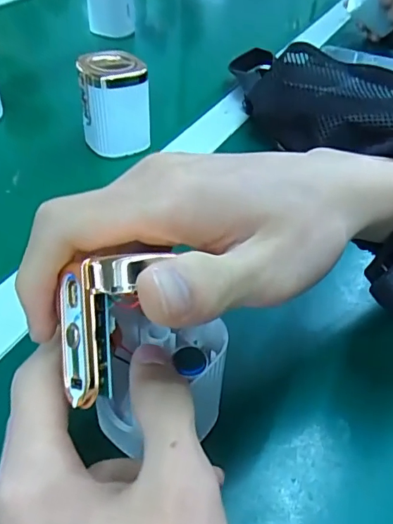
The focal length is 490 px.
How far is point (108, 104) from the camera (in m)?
0.410
